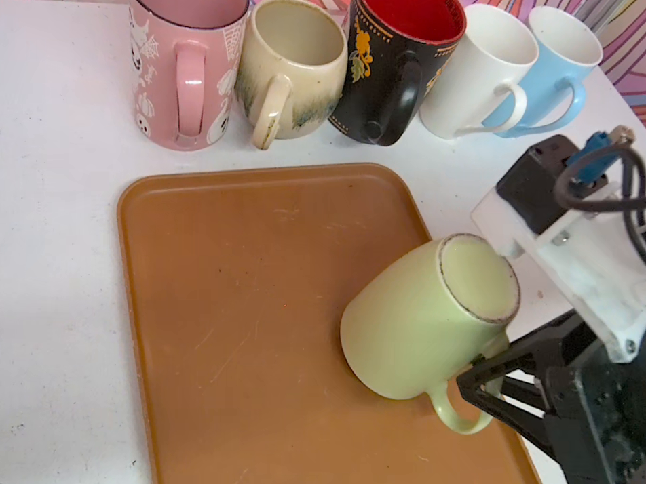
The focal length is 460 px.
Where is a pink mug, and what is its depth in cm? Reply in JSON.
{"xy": [190, 1], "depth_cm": 36.5}
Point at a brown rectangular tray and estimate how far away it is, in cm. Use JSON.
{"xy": [321, 478], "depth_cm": 31.0}
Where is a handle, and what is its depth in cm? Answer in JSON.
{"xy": [280, 86], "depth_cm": 36.2}
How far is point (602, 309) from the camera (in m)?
0.20
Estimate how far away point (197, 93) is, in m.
0.31
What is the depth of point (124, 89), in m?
0.43
